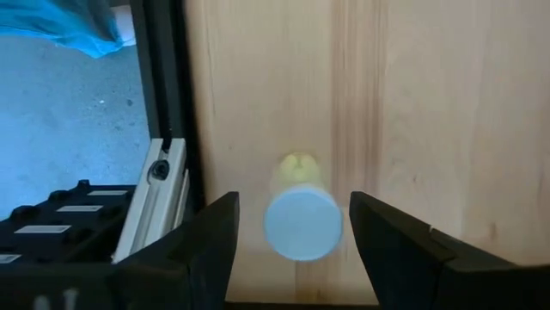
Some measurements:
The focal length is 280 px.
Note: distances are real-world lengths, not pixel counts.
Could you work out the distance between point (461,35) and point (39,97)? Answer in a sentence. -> I get 1.397 m.
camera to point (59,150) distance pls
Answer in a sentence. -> It's about 1.127 m away.
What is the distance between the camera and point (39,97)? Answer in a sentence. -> The depth is 1.079 m.
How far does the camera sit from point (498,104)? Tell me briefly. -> About 0.134 m from the camera.
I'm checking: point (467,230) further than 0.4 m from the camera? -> no
